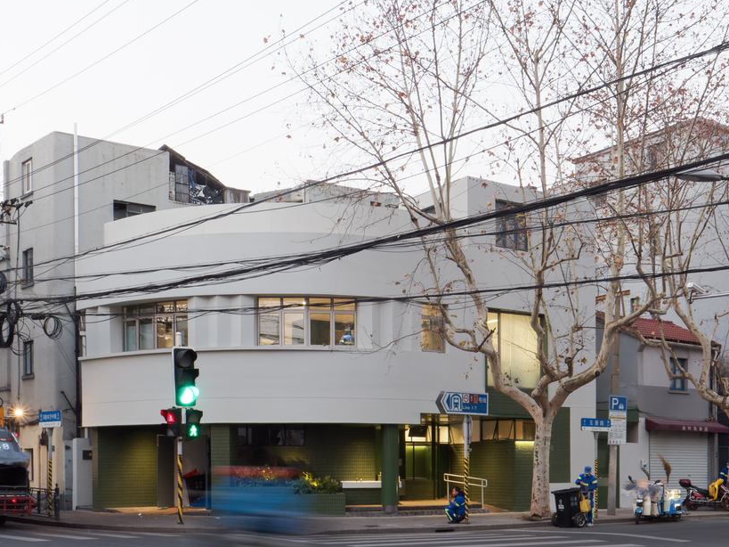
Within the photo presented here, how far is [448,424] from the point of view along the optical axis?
34731mm

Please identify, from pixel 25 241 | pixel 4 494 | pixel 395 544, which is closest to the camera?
pixel 395 544

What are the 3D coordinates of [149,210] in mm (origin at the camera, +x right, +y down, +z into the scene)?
(-8005, -2351, 39730)

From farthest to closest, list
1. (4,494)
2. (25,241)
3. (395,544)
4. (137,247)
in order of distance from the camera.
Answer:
(25,241)
(137,247)
(4,494)
(395,544)

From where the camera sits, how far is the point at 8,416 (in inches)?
1530

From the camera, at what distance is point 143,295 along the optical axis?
31.9 metres

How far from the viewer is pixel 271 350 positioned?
31.0 metres

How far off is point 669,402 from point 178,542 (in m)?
23.3

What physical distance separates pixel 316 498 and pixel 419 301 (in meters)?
6.37

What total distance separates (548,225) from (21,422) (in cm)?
2191

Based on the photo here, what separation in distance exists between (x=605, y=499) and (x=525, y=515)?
699 cm

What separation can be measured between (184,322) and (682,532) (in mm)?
15406

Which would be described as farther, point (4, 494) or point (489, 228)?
point (489, 228)

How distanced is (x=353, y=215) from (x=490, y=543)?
12726mm

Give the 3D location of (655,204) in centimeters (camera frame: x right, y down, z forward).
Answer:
(875, -207, 3143)

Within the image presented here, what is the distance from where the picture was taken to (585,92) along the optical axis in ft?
46.0

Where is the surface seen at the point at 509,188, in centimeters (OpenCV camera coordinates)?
(484, -284, 3502)

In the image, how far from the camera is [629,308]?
43.7 m

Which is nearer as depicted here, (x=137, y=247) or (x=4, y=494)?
(x=4, y=494)

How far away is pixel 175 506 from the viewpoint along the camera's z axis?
3392 cm

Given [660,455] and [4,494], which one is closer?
[4,494]

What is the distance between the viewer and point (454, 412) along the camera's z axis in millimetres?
29428

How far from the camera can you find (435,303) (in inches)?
1220
